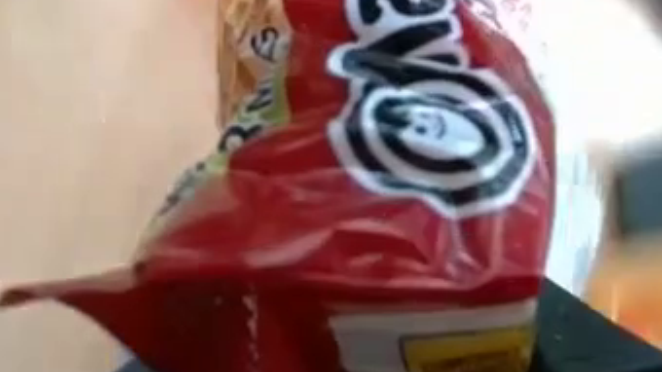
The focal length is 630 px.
how far away is the packet at (419,67) from the camera in this shot Answer: ~7.1 cm
Depth to the spot at (191,22), please. Answer: ~21.0 cm
Which is the more faraway one, the spot at (71,226) or the spot at (639,49)? Answer: The spot at (639,49)
